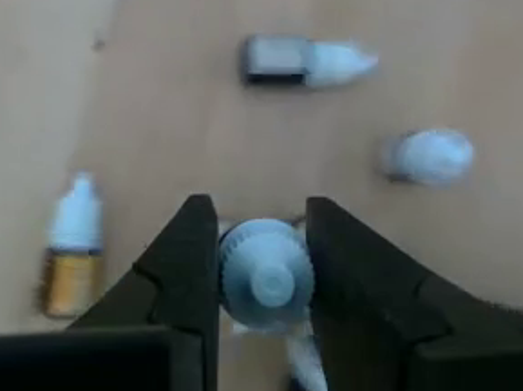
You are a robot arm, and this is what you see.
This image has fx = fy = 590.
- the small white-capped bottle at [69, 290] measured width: 18 millimetres
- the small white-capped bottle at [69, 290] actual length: 48 millimetres
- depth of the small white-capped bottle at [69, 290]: 194 millimetres
